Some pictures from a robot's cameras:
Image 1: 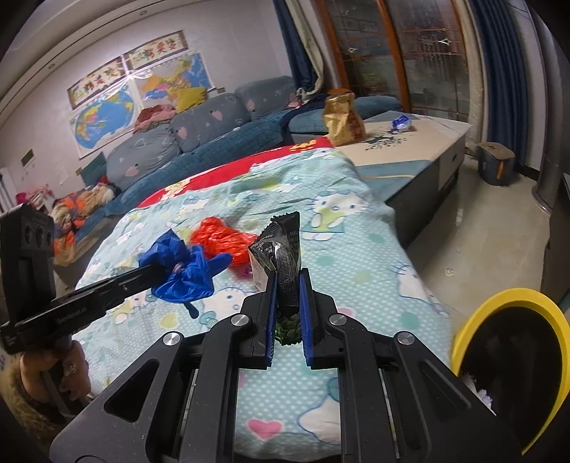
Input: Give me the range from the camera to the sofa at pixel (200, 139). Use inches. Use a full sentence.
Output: The estimated depth of the sofa at pixel (200, 139) from the camera is 91.5 inches.
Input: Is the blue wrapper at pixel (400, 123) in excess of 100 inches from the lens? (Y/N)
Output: N
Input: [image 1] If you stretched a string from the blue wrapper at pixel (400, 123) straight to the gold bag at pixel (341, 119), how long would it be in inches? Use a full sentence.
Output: The straight-line distance between the blue wrapper at pixel (400, 123) and the gold bag at pixel (341, 119) is 14.6 inches.
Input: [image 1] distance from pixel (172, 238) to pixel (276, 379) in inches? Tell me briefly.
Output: The Euclidean distance from pixel (172, 238) to pixel (276, 379) measures 6.2 inches.
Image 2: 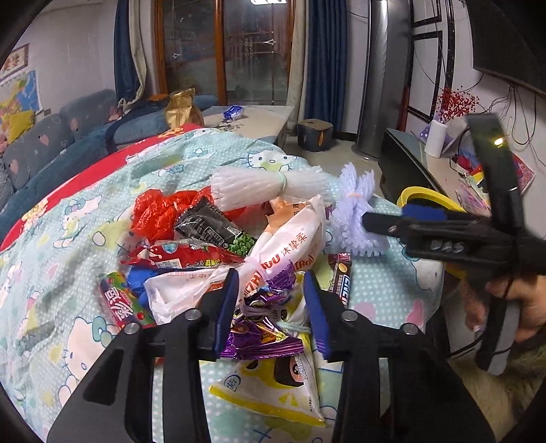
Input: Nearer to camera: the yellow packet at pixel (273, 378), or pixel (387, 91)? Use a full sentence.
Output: In the depth comparison of the yellow packet at pixel (273, 378) and pixel (387, 91), the closer one is the yellow packet at pixel (273, 378).
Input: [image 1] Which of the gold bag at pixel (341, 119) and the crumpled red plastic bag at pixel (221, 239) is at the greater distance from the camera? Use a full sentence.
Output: Between the gold bag at pixel (341, 119) and the crumpled red plastic bag at pixel (221, 239), the more distant from the lens is the gold bag.
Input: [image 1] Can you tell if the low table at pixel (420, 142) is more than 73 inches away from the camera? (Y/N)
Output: N
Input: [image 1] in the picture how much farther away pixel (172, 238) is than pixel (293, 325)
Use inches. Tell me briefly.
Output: Relative to pixel (293, 325), pixel (172, 238) is further back by 2.5 inches.
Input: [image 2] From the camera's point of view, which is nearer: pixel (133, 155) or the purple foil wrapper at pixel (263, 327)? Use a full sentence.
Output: Between pixel (133, 155) and the purple foil wrapper at pixel (263, 327), the one that comes first in depth is the purple foil wrapper at pixel (263, 327).
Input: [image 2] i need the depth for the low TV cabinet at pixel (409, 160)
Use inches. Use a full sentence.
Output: The low TV cabinet at pixel (409, 160) lies at roughly 33.1 inches from the camera.
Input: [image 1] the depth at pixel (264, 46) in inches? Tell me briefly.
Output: The distance between the lens and pixel (264, 46) is 99.6 inches.
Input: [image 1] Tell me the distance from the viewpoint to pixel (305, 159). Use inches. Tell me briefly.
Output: Pixel (305, 159) sits 20.0 inches from the camera.
